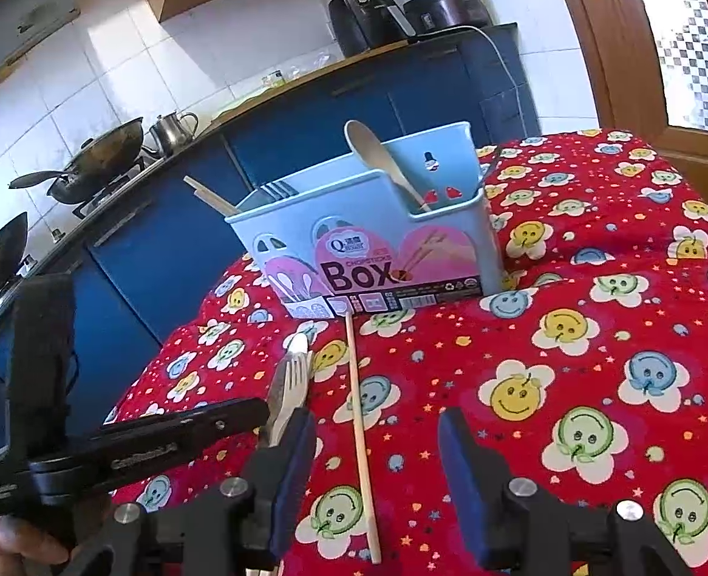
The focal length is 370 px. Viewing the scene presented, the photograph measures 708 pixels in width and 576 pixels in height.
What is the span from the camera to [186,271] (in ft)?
2.553

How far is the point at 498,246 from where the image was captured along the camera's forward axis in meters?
0.270

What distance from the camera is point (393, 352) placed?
23.7 centimetres

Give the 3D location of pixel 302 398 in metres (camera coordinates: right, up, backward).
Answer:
(-0.034, -0.070, -0.230)

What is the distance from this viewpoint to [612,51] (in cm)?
90.1

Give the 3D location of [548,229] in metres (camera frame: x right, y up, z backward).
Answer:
(0.154, 0.050, -0.267)

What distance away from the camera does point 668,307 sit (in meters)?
0.158

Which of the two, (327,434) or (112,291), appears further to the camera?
(112,291)

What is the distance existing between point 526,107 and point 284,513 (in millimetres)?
1645

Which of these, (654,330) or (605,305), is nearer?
(654,330)

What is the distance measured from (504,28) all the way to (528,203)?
1.342 m

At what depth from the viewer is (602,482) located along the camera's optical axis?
111 millimetres

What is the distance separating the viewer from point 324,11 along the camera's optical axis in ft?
4.088

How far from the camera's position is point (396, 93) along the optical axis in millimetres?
966

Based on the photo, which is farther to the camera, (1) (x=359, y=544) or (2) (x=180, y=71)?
(2) (x=180, y=71)

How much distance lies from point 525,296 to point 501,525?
0.180 metres

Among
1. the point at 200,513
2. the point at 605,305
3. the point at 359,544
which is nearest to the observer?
the point at 200,513

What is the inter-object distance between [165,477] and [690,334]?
0.360 m

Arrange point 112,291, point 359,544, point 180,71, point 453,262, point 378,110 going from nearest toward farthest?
point 359,544 → point 453,262 → point 112,291 → point 378,110 → point 180,71

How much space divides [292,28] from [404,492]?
5.151 ft

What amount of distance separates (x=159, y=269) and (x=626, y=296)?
815mm

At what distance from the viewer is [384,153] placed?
258 mm

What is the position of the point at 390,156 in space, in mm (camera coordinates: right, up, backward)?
(26, 99, -266)
